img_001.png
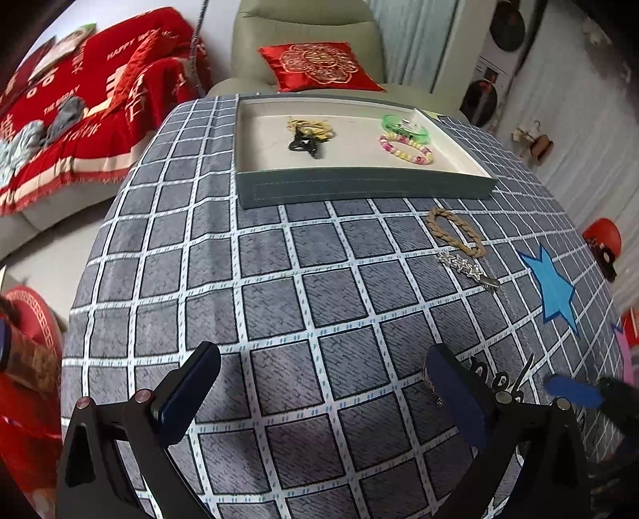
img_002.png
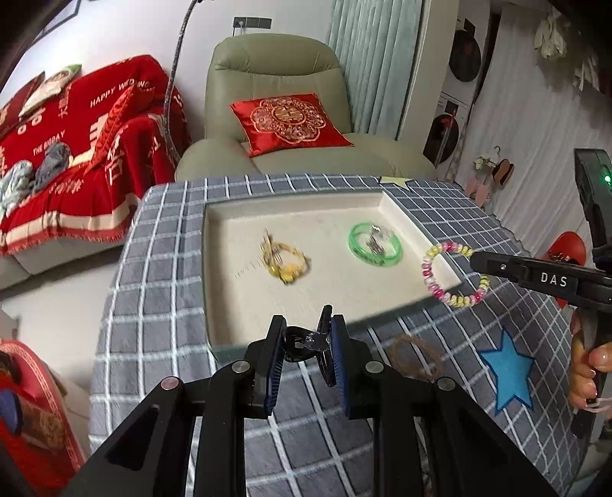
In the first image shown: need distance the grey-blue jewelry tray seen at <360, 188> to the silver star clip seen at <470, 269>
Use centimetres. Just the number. 11.6
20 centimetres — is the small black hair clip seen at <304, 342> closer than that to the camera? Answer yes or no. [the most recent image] yes
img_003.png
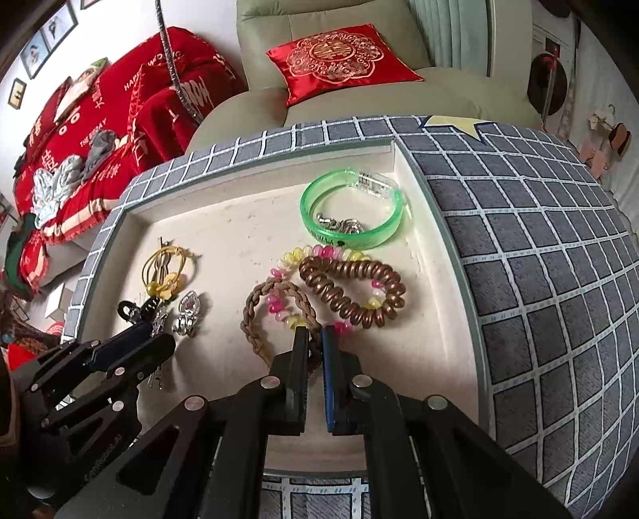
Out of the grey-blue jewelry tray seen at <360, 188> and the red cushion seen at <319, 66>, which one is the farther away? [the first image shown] red cushion
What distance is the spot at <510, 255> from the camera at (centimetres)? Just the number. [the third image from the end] 20.6
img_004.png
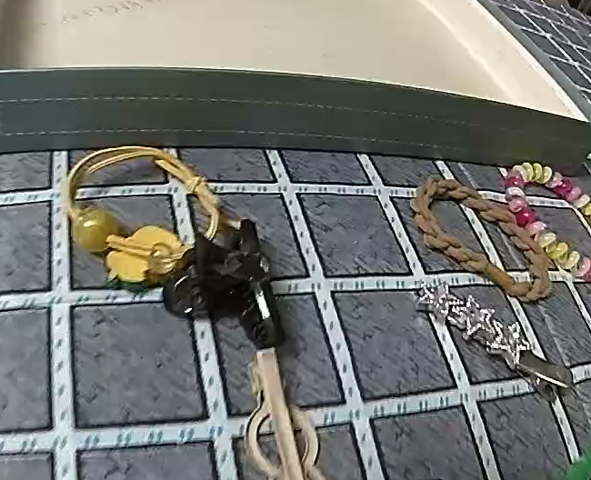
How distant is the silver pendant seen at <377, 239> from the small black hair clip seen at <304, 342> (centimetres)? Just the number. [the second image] 25.3
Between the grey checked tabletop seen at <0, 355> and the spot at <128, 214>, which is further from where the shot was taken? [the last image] spot at <128, 214>
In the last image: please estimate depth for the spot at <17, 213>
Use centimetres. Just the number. 16.3
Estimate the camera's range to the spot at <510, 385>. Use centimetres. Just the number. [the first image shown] 12.9
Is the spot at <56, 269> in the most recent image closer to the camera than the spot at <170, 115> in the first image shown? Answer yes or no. yes
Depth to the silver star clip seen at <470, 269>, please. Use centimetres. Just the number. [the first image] 17.9
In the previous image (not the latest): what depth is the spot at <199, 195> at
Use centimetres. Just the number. 21.1
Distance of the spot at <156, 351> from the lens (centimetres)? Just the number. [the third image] 12.4
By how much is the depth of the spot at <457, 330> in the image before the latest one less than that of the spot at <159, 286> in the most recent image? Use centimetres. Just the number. 5.2
